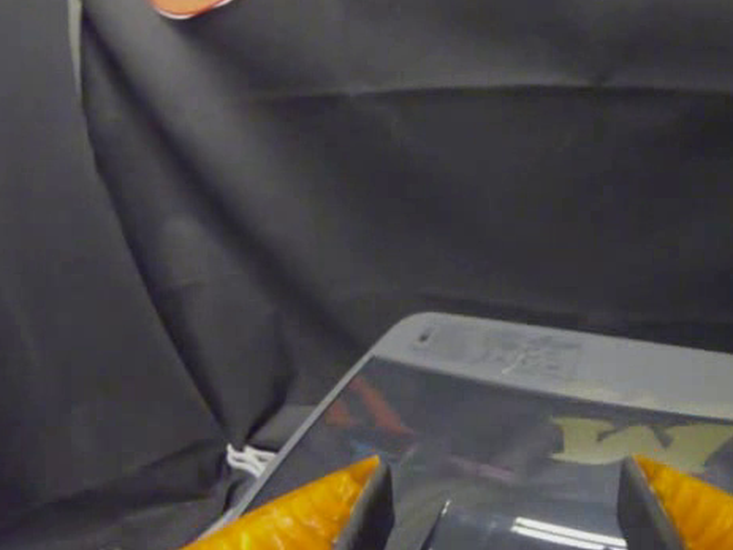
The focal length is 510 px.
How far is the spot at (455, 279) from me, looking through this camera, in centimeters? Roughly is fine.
It's roughly 70 cm from the lens.
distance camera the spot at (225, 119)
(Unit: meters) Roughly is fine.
0.75 m.
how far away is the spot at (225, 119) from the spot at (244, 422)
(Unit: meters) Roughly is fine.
Best guess: 0.75 m.
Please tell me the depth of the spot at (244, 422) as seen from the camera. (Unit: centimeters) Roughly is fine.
I'd say 112 cm.
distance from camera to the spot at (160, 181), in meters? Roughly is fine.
About 0.89 m.
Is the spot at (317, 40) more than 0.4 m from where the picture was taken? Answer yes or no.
Yes
